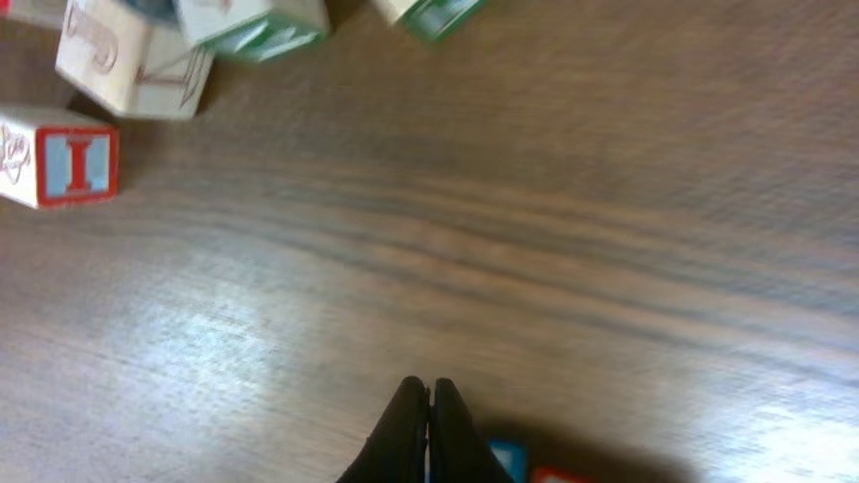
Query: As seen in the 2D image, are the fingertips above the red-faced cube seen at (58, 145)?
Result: No.
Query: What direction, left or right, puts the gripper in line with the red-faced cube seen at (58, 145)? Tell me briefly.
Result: Should be left.
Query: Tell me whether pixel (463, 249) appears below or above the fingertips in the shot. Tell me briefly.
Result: Pixel (463, 249) appears above the fingertips in the shot.
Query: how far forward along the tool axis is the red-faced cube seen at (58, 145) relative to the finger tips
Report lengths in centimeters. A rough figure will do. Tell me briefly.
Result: 8 centimeters or so.
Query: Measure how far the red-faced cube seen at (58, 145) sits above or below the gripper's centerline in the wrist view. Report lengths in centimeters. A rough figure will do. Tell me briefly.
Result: 4 centimeters up in the tool frame.
